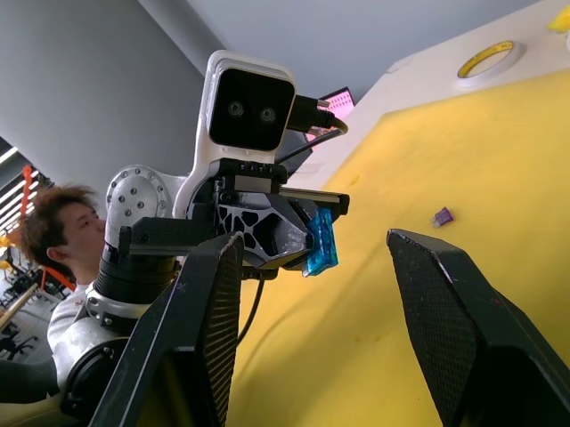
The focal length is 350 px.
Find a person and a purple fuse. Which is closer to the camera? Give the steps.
Person: pixel (53, 232), depth ≈ 83.7 cm
Purple fuse: pixel (443, 217), depth ≈ 31.8 cm
Compare the depths: 31.8 < 83.7
Closer: purple fuse
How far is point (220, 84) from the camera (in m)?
0.177
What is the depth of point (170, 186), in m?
0.257
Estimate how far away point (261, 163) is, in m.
0.190
